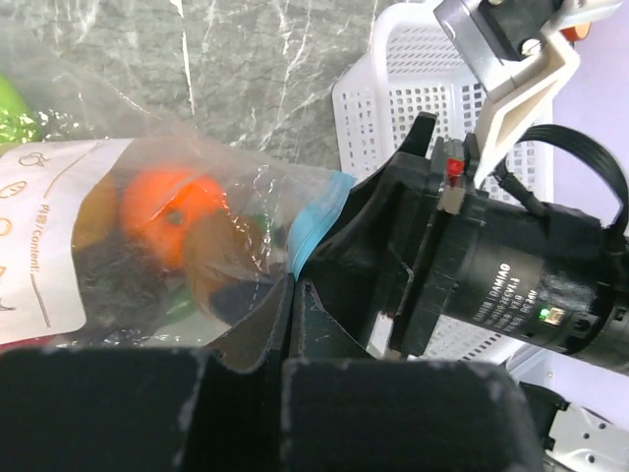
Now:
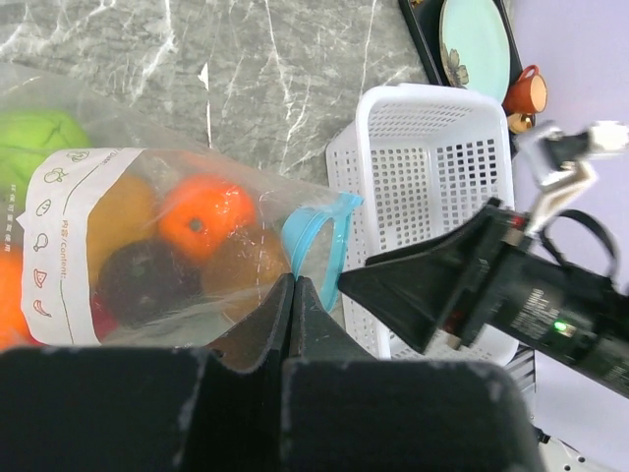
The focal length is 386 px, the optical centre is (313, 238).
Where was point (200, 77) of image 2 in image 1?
[170, 0]
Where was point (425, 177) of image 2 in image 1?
[447, 122]
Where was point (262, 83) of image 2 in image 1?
[252, 6]
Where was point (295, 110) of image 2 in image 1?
[294, 42]
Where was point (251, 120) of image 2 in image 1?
[239, 55]
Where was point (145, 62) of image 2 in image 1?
out of view
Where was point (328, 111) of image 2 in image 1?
[334, 43]
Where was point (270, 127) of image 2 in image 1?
[264, 64]
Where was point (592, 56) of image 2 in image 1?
out of view
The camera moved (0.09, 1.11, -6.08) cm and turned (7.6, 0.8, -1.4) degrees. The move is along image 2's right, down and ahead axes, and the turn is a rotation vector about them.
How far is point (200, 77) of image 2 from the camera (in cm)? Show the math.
In image 1: (170, 0)
Lens distortion: small
Without the rotation = (170, 0) rotated by (-7.6, -0.8, 1.4) degrees = (179, 62)
Shift in x = 179 - 200 = -21 px
Pixels from centre = 179 - 313 = -134 px
Depth = (focal length × move right - pixels from centre × move ahead) / shift = (386 × 0.09 - (-134) × (-6.08)) / (-21) = (34.74 - 814.72) / (-21) = -779.98 / (-21) = 37.1 cm
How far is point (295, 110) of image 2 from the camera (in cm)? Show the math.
In image 1: (294, 42)
Lens distortion: small
Without the rotation = (294, 42) rotated by (-7.6, -0.8, 1.4) degrees = (294, 102)
Shift in y = 102 - 110 = -8 px, too small to triangulate
Depth by eye ≈ 42.9 cm
